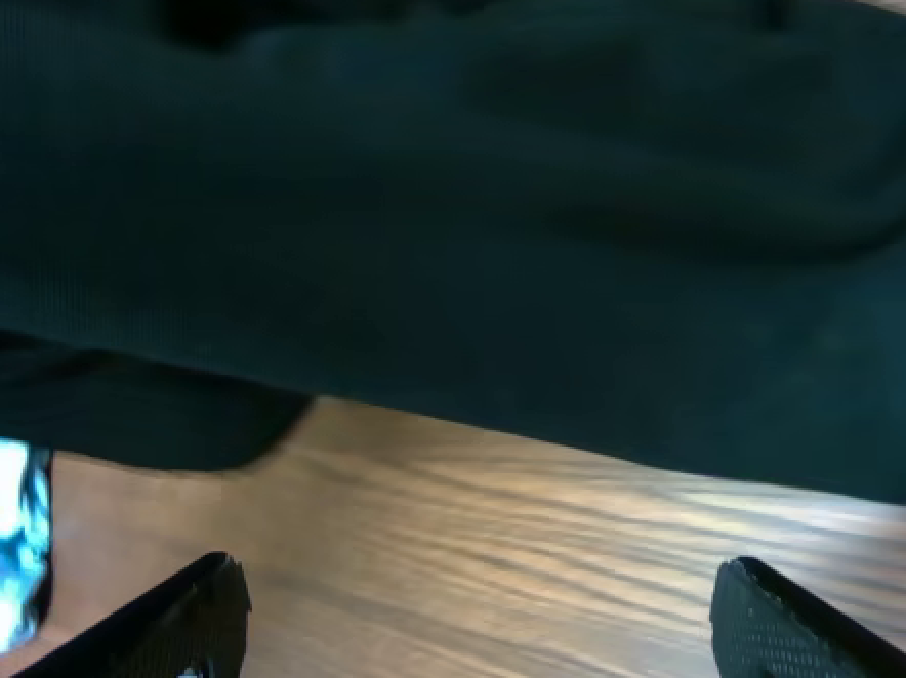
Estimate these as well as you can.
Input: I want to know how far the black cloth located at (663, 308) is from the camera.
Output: 23.8cm.
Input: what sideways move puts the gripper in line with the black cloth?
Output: Right 6.5cm.
